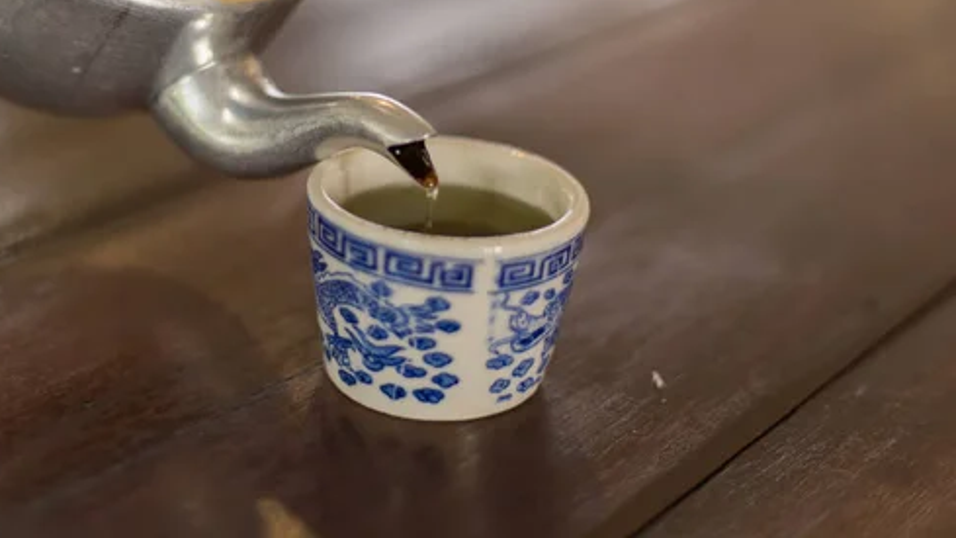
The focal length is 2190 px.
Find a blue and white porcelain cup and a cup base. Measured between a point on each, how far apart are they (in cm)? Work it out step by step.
Blue and white porcelain cup: pixel (442, 286), depth ≈ 50.9 cm
Cup base: pixel (423, 407), depth ≈ 52.8 cm
Gap in the image plane ≈ 3.1 cm
Depth gap = 52.8 − 50.9 = 1.9 cm
Distance = √(gap in the image plane² + depth gap²) = √(3.1² + 1.9²) = 3.6 cm
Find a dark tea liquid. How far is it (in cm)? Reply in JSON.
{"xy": [448, 212], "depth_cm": 55.9}
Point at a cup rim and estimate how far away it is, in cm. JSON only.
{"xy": [460, 243], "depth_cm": 50.6}
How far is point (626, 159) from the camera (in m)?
0.685
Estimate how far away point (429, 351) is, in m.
0.520
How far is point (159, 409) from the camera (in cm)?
53.1
